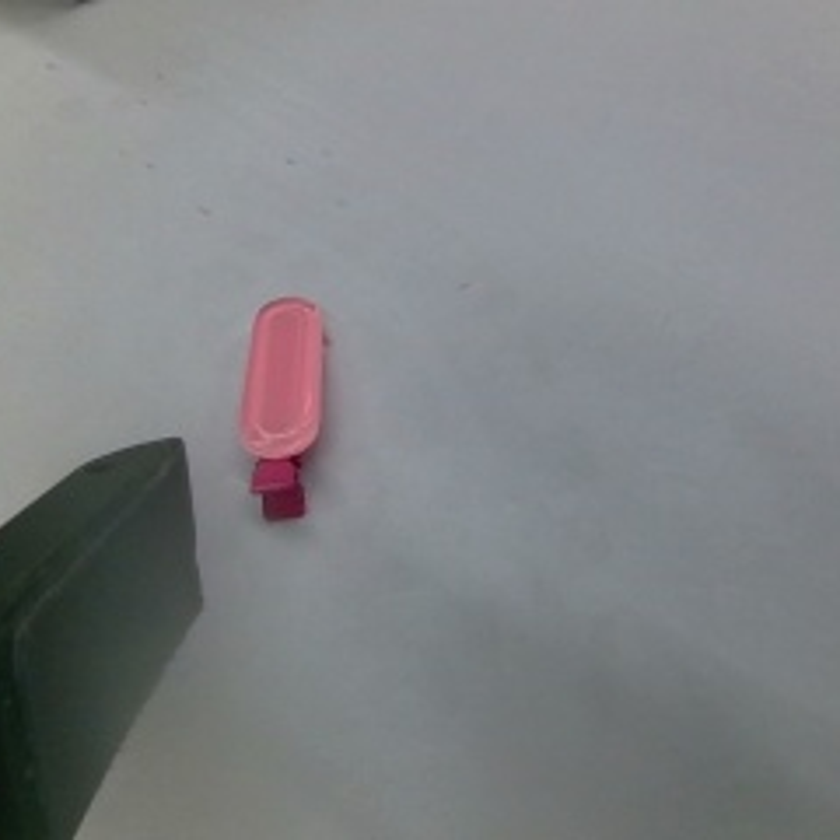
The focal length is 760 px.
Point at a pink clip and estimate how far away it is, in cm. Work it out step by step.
Location: (285, 358)
Opposite edges: (243, 407), (320, 411)
Apparent size = sqrt((320 - 243)^2 + (411 - 407)^2) = 77 px
Physical size: about 1.5 cm
Depth = focal length * physical size / apparent size = 760 * 1.5 / 77 = 14.8 cm
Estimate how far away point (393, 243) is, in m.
0.188
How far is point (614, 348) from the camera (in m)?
0.170
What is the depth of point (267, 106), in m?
0.217
